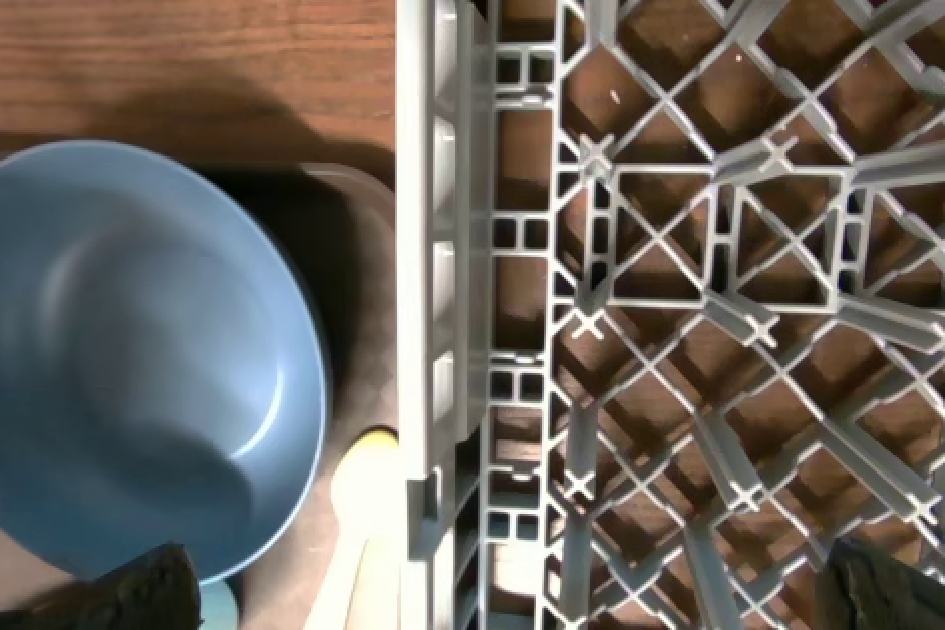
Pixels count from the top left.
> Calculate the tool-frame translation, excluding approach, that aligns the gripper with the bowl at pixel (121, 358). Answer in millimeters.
192 mm to the left / 66 mm down
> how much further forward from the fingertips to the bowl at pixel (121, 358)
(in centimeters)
~22.7 cm
